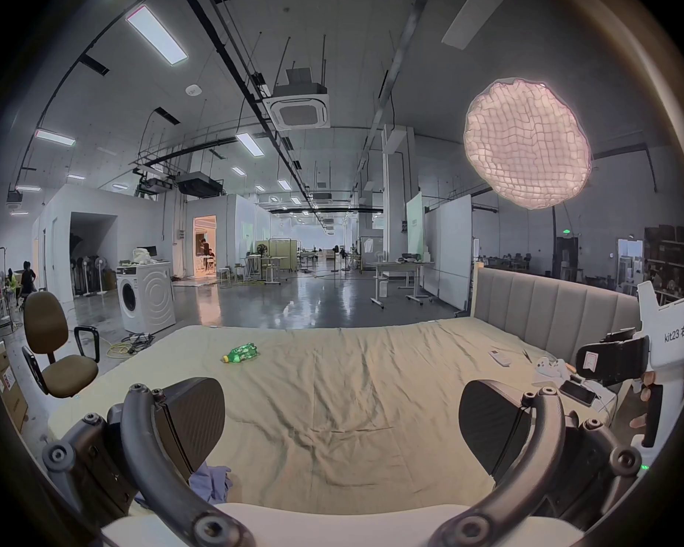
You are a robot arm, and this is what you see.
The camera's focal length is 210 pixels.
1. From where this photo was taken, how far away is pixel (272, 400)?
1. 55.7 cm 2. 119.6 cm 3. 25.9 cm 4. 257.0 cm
1. 55.7 cm
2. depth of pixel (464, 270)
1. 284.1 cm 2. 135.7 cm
1. 284.1 cm
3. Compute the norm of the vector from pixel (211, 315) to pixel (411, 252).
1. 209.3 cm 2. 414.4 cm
2. 414.4 cm
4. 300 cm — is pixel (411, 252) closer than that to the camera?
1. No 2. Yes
1. No
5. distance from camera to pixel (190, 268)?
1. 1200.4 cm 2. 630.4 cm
2. 630.4 cm
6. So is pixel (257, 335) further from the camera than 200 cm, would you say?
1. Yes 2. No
2. No
